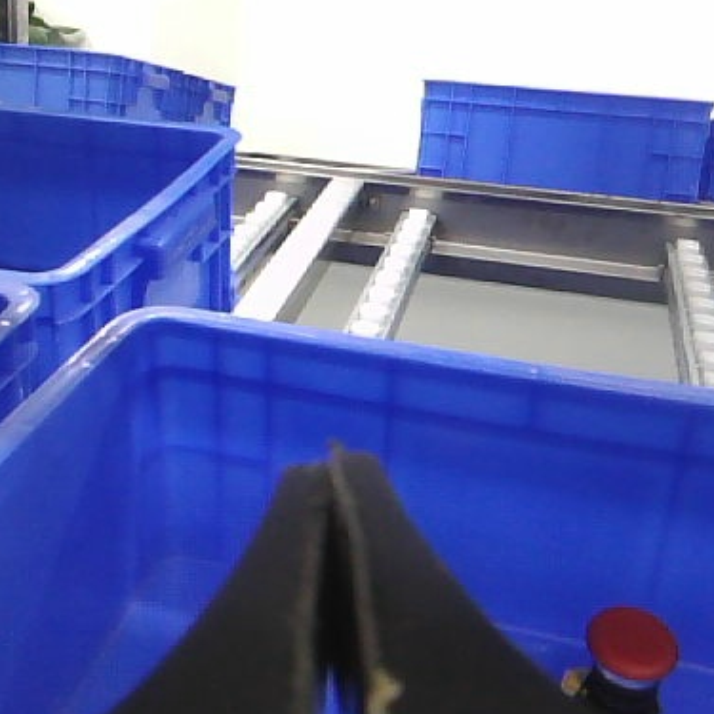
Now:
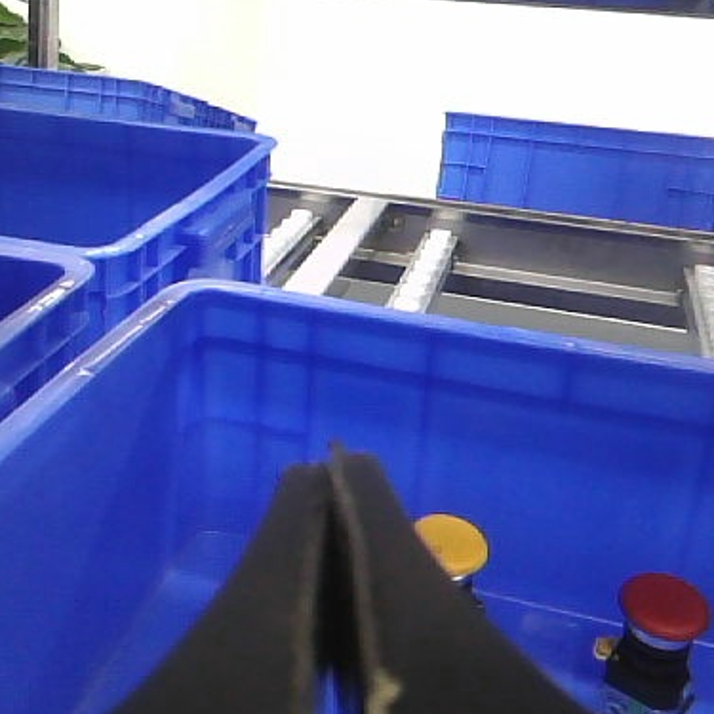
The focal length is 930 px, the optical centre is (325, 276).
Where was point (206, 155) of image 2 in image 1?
[168, 152]
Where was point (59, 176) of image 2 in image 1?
[20, 173]
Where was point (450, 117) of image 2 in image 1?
[429, 84]
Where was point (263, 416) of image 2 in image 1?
[223, 443]
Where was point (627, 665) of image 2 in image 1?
[595, 701]
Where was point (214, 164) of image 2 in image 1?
[175, 163]
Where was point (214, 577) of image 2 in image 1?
[181, 606]
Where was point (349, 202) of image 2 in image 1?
[324, 183]
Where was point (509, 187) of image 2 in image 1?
[490, 156]
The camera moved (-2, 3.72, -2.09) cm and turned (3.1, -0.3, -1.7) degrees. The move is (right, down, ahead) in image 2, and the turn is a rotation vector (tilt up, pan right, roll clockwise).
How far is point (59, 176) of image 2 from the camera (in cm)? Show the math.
In image 1: (20, 173)
Lens distortion: small
Without the rotation = (20, 173) rotated by (-3.1, 0.3, 1.7) degrees = (29, 215)
Disparity in y = 215 − 176 = 39 px
Pixels from centre = 215 − 276 = -61 px
Depth = (focal length × move down − pixels from centre × move ahead) / disparity = (930 × 3.72 − (-61) × (-2.09)) / 39 = (3459.6 − 127.49) / 39 = 3332.11 / 39 = 85.4 cm
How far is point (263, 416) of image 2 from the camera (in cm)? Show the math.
In image 1: (223, 443)
Lens distortion: small
Without the rotation = (223, 443) rotated by (-3.1, 0.3, 1.7) degrees = (221, 492)
Disparity in y = 492 − 416 = 76 px
Pixels from centre = 492 − 276 = 216 px
Depth = (focal length × move down − pixels from centre × move ahead) / disparity = (930 × 3.72 − 216 × (-2.09)) / 76 = (3459.6 − (-451.44)) / 76 = 3911.04 / 76 = 51.5 cm
